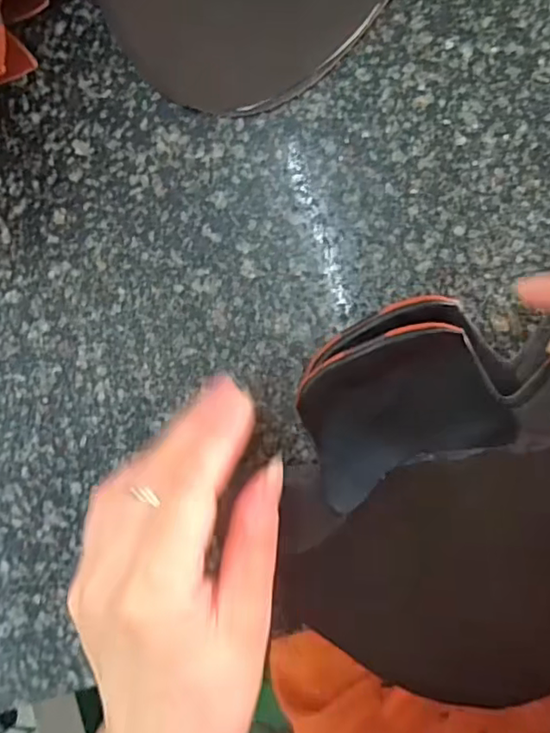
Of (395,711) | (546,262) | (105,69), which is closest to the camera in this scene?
(546,262)

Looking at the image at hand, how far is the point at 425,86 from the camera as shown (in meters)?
0.267

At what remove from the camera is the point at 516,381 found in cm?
26.0

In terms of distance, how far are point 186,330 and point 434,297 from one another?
0.124m

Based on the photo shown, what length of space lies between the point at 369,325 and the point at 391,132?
98mm

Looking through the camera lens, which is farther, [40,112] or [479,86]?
[40,112]

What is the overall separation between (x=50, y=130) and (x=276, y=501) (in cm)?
22.8

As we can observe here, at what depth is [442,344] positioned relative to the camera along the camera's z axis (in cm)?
26.0

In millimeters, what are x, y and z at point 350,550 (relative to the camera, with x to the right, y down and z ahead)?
(34, 81, 267)

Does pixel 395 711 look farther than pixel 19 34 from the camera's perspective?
Yes

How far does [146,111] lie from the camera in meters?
0.291

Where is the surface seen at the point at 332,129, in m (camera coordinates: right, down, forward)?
(0.029, -0.119, 0.275)

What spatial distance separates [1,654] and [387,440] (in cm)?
22.8

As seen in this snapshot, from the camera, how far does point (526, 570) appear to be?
25.6 cm

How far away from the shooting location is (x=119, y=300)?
29.7cm

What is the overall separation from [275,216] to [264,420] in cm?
10.2

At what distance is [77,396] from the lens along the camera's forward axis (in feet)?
0.992

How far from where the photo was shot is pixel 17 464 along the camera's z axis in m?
0.310

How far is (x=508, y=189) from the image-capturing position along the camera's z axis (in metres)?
0.262

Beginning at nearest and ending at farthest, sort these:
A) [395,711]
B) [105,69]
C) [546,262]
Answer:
[546,262]
[105,69]
[395,711]

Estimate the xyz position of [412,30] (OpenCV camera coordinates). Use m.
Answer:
(0.068, -0.167, 0.266)

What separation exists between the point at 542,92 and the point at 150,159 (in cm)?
19.7

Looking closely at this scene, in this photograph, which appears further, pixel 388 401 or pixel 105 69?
pixel 105 69
